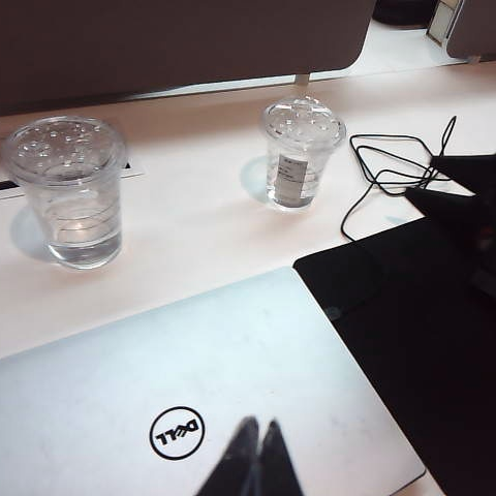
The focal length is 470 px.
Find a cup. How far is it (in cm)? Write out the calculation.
Location: (67, 159)
Edges: (45, 119), (117, 253)
Apparent size = sqrt((117 - 45)**2 + (253 - 119)**2) = 152 px
Real size ~ 13.8 cm
Depth = focal length * real size / apparent size = 470 * 13.8 / 152 = 42.7 cm
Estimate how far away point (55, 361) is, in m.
0.38
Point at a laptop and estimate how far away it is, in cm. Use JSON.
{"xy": [129, 407], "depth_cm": 36.4}
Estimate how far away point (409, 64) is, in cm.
91.5
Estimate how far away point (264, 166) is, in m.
0.62
